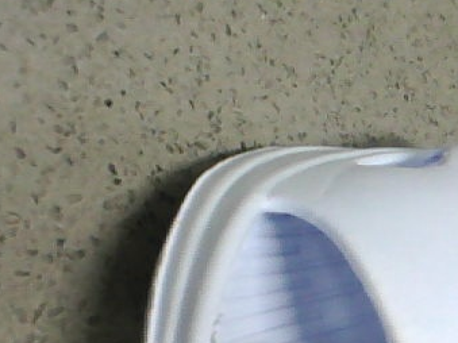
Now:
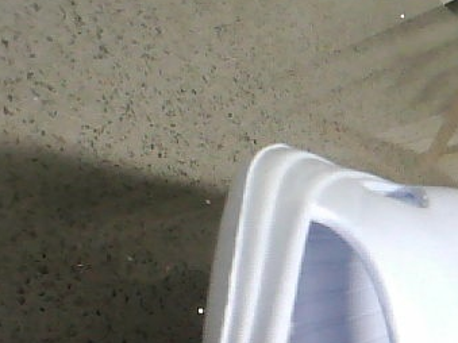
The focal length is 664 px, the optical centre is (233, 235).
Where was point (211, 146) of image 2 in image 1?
out of view
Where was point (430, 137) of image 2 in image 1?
out of view
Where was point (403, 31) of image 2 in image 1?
out of view
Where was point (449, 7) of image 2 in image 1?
out of view
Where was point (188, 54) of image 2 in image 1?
out of view
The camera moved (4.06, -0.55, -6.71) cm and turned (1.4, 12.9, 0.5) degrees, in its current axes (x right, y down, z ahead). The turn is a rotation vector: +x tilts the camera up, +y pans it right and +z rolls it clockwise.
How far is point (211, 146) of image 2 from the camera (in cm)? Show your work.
In image 1: out of view, so can't triangulate
Depth ≈ 34.7 cm
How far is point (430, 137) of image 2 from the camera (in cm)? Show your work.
In image 1: out of view, so can't triangulate
Depth ≈ 66.9 cm
